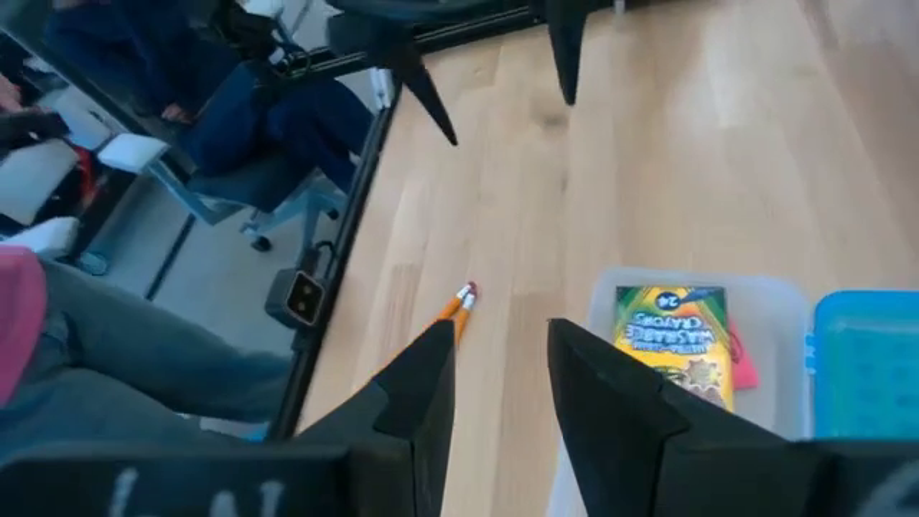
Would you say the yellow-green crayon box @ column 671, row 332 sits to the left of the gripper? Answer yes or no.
no
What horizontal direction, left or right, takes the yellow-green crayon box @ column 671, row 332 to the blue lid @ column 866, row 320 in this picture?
right
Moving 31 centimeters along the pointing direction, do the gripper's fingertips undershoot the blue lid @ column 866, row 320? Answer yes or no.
no
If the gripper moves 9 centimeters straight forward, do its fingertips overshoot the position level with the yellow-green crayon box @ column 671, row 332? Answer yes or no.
no
